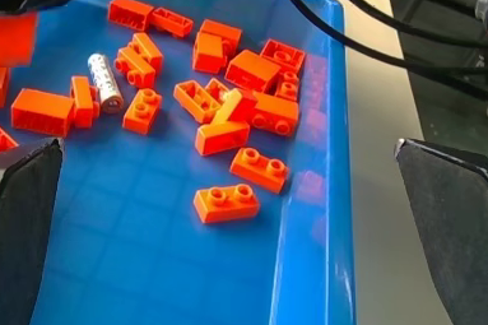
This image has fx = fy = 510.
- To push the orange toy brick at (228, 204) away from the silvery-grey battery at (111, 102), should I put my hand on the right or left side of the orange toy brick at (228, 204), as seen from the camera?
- Left
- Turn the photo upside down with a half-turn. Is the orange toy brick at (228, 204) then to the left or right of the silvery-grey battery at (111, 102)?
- Left
